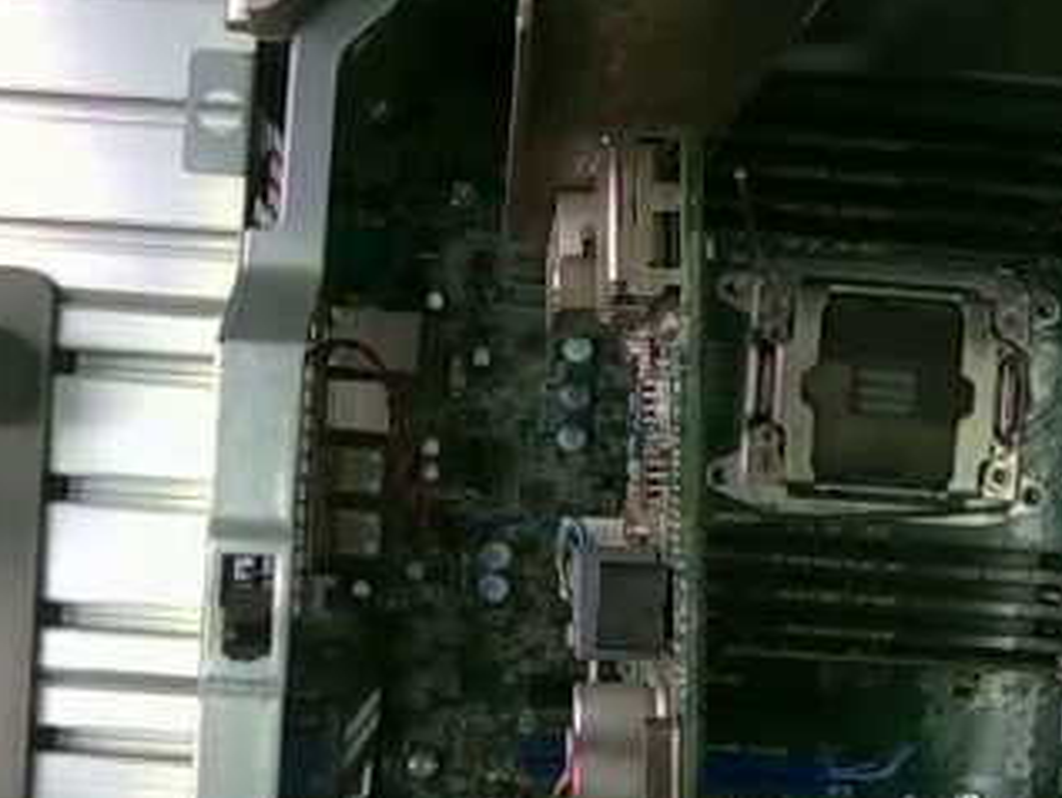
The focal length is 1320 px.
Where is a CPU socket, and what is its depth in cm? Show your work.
Location: (889, 377)
Endpoints: (745, 382), (1026, 394)
Apparent size = sqrt((1026 - 745)**2 + (394 - 382)**2) = 281 px
Actual size ~ 8.4 cm
Depth = focal length * actual size / apparent size = 1320 * 8.4 / 281 = 39.5 cm
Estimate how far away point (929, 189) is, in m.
0.389
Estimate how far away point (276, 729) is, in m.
0.247
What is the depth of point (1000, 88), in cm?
38.7
